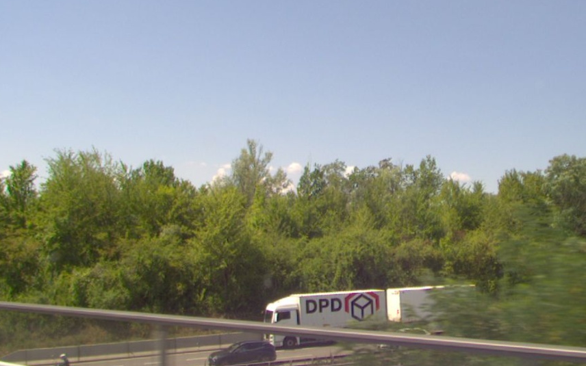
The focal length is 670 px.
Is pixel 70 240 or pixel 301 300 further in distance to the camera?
pixel 70 240

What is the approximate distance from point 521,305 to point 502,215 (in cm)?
6574

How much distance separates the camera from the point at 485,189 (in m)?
75.9

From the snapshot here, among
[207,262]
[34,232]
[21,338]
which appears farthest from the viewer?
[34,232]

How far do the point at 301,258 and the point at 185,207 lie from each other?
37.8 ft

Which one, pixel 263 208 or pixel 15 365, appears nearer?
pixel 15 365

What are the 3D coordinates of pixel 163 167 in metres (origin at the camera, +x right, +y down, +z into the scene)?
(-12.50, -1.35, 67.96)

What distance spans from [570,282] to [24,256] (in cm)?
5594

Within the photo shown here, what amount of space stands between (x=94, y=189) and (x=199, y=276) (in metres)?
12.9

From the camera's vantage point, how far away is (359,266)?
62302 mm

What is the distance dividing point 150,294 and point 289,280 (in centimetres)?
1165

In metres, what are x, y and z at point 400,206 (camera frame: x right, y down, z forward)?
(11.36, 2.44, 69.75)

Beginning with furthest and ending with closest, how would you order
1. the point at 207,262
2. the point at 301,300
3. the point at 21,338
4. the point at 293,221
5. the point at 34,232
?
1. the point at 293,221
2. the point at 34,232
3. the point at 207,262
4. the point at 301,300
5. the point at 21,338

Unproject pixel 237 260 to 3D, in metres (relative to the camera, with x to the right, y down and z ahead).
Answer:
(-4.62, 6.41, 57.90)

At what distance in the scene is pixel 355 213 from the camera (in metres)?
62.1

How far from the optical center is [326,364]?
39177 millimetres

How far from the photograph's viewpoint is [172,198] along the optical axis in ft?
207

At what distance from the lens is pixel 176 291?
57045 millimetres

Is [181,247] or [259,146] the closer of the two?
[181,247]

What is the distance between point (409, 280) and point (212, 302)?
19.0m

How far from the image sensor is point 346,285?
60008 millimetres

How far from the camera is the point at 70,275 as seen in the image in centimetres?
5732

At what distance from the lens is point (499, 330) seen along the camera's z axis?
933cm
